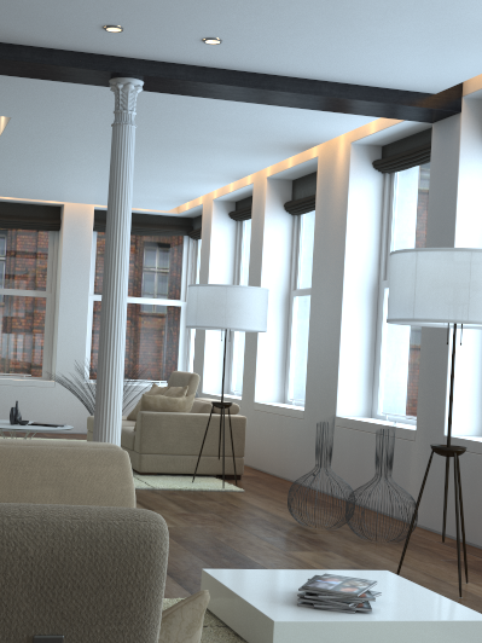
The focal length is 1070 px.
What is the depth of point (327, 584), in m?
4.245
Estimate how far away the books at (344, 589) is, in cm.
424.0
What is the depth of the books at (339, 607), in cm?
424.0
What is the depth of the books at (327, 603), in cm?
424.9
